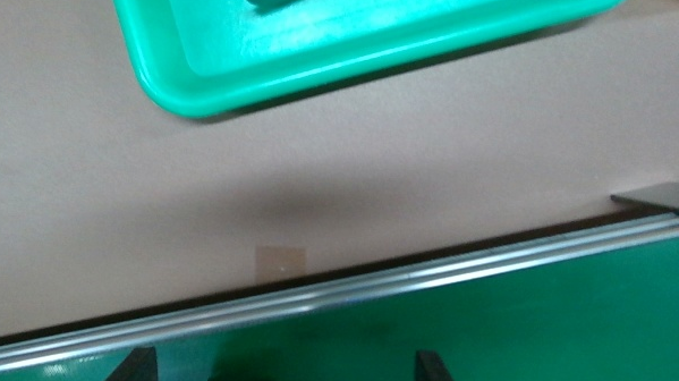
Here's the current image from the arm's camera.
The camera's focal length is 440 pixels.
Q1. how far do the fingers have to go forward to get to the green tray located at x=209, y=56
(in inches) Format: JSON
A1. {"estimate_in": 3.5}

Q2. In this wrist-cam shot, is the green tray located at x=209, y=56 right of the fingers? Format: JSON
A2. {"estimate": false}

